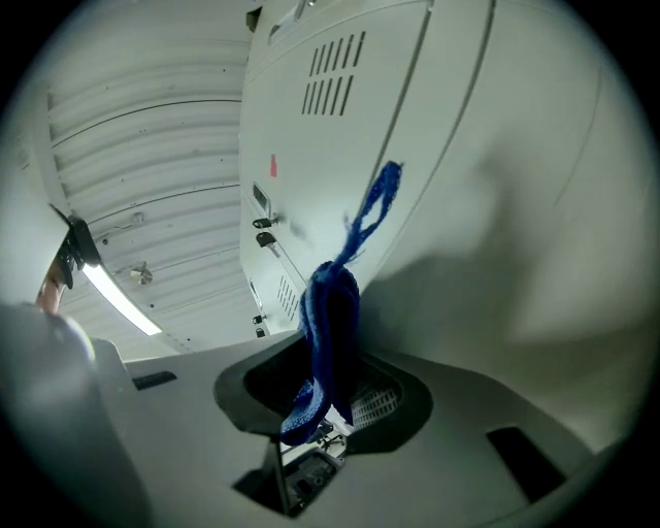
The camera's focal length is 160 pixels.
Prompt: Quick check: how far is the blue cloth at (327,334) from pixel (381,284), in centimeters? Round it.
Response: 5 centimeters

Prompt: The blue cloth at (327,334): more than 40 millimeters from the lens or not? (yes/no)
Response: yes

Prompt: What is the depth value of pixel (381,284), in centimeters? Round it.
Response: 10 centimeters

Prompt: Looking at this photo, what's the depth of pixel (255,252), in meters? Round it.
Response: 0.38 meters

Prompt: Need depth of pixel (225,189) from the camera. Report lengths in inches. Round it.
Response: 46 inches

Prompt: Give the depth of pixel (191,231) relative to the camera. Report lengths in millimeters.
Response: 1182 millimeters

